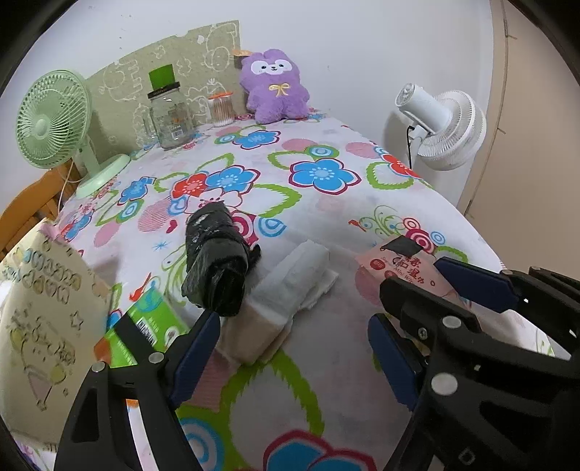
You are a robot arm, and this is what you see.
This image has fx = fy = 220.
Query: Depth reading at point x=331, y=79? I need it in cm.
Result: Along the camera's viewing axis, point x=331, y=79 is 48.1 cm out.
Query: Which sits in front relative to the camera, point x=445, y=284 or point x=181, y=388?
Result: Comparing how far point x=445, y=284 and point x=181, y=388 are from the camera, the nearer is point x=181, y=388.
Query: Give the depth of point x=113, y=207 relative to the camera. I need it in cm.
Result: Measured from the camera, point x=113, y=207 is 26.2 cm away.
